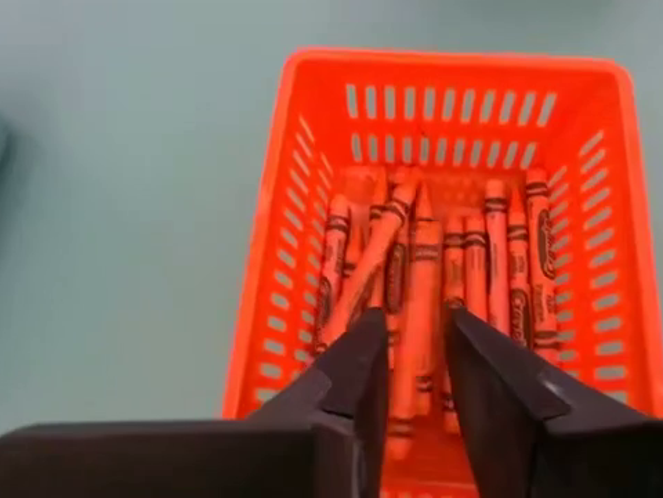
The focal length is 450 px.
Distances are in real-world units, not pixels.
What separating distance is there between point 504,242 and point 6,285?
0.731ft

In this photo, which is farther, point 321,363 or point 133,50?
point 133,50

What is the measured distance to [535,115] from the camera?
159 mm

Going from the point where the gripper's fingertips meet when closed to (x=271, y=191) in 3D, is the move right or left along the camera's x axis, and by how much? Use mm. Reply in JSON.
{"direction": "left", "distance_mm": 39}

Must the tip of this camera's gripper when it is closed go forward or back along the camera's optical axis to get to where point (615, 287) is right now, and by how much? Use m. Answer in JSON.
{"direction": "forward", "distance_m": 0.027}

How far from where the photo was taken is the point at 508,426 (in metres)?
0.064

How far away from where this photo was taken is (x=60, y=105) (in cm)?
24.8

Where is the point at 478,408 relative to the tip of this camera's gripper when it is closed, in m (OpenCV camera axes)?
(0.005, 0.008, -0.031)

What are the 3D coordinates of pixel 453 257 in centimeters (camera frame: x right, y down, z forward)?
(5.0, 0.4, 17.8)

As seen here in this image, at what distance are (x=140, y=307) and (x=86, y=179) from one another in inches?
2.95

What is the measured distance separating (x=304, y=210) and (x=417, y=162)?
58 mm

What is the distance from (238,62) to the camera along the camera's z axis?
0.243 meters

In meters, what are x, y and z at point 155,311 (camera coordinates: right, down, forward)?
(-0.076, 0.027, 0.203)

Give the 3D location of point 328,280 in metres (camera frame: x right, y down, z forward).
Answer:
(-0.001, 0.012, 0.177)

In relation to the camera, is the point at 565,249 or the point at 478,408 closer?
the point at 478,408

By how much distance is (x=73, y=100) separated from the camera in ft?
0.814

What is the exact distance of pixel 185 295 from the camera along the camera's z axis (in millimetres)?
203

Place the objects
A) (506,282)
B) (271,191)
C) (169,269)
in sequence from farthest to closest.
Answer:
(169,269), (506,282), (271,191)

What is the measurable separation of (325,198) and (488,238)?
6.9 cm

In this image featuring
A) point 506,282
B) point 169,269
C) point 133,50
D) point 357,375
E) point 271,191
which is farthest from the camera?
point 133,50

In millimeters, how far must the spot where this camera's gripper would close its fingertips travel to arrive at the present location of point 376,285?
66

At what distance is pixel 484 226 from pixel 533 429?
0.136 meters

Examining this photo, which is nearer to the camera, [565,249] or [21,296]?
[565,249]

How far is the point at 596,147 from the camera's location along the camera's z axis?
0.485ft

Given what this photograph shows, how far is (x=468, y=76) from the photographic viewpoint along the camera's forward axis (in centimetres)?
14.5

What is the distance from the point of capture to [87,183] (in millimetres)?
230

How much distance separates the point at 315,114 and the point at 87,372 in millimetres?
143
